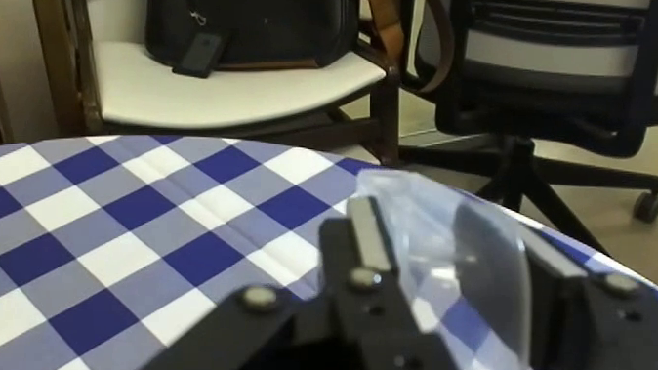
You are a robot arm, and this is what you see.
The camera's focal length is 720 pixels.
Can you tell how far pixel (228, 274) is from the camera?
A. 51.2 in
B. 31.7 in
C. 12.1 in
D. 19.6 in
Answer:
D
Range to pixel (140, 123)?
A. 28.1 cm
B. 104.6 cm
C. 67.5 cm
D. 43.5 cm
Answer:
B
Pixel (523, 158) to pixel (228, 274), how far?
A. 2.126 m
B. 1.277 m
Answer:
B
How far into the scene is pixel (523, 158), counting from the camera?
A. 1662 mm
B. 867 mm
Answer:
A
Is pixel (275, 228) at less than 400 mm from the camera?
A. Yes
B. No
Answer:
B
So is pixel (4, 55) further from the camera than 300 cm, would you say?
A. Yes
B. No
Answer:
B
